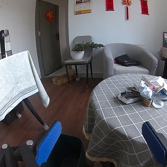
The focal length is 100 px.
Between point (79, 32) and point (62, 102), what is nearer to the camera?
point (62, 102)

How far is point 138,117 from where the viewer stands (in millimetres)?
230

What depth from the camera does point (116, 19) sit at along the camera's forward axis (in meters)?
1.452

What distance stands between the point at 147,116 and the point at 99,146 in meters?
0.175

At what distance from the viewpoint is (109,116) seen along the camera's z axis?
25.2 cm

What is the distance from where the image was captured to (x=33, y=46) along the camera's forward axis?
2.023 metres

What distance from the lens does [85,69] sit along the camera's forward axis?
1.996 metres

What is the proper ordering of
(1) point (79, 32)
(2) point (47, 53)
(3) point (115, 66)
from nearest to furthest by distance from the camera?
1. (3) point (115, 66)
2. (1) point (79, 32)
3. (2) point (47, 53)

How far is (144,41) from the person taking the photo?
1.435 m

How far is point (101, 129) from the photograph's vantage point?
0.248 m

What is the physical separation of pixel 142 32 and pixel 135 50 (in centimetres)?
43.1

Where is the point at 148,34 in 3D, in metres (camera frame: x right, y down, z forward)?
(1.090, -0.915, 1.356)

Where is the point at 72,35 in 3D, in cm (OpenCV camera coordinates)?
(-24.5, -91.2, 180.4)

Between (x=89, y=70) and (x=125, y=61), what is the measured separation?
0.792 m

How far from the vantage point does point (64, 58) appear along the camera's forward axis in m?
3.034

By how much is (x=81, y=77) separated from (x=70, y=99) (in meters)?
0.799

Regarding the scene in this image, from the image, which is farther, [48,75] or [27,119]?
[48,75]
